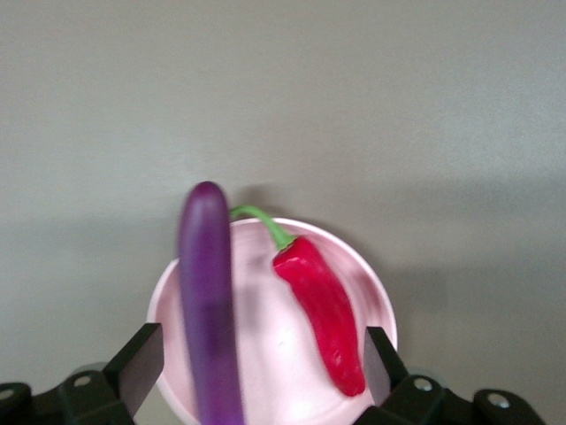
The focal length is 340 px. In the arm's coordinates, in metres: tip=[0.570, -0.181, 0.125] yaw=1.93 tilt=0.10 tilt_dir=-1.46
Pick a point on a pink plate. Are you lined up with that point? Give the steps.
Pink plate: pixel (273, 354)
Spot straight below the gripper: (288, 281)
Error right in the image ≈ -0.014 m
Error up in the image ≈ -0.064 m
Image right, in the arm's axes = (cos(yaw), sin(yaw)) = (cos(1.93), sin(1.93)) = (-0.352, 0.936)
Image up, in the arm's axes = (-sin(yaw), cos(yaw)) = (-0.936, -0.352)
Move = error right * image right + error up * image up = -0.014 * (-0.352, 0.936) + (-0.064) * (-0.936, -0.352) = (0.065, 0.009) m
Target = tip + move = (0.570, -0.181) + (0.065, 0.009) = (0.635, -0.172) m
Distance to move = sqrt(0.065^2 + 0.009^2) = 0.066 m
Lined up (within 0.02 m)? 0.066 >= 0.02, so no
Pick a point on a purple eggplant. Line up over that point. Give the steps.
Purple eggplant: pixel (210, 301)
Spot straight below the gripper: (288, 281)
Error right in the image ≈ -0.047 m
Error up in the image ≈ 0.002 m
Image right, in the arm's axes = (cos(yaw), sin(yaw)) = (cos(1.93), sin(1.93)) = (-0.352, 0.936)
Image up, in the arm's axes = (-sin(yaw), cos(yaw)) = (-0.936, -0.352)
Move = error right * image right + error up * image up = -0.047 * (-0.352, 0.936) + 0.002 * (-0.936, -0.352) = (0.015, -0.045) m
Target = tip + move = (0.570, -0.181) + (0.015, -0.045) = (0.585, -0.226) m
Distance to move = sqrt(0.015^2 + (-0.045)^2) = 0.047 m
Lined up to begin with (within 0.02 m)? 0.047 >= 0.02, so no
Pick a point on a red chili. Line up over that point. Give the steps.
Red chili: pixel (323, 311)
Spot straight below the gripper: (288, 281)
Error right in the image ≈ 0.029 m
Error up in the image ≈ -0.012 m
Image right, in the arm's axes = (cos(yaw), sin(yaw)) = (cos(1.93), sin(1.93)) = (-0.352, 0.936)
Image up, in the arm's axes = (-sin(yaw), cos(yaw)) = (-0.936, -0.352)
Move = error right * image right + error up * image up = 0.029 * (-0.352, 0.936) + (-0.012) * (-0.936, -0.352) = (0.001, 0.031) m
Target = tip + move = (0.570, -0.181) + (0.001, 0.031) = (0.571, -0.150) m
Distance to move = sqrt(0.001^2 + 0.031^2) = 0.031 m
Lined up to begin with (within 0.02 m)? 0.031 >= 0.02, so no
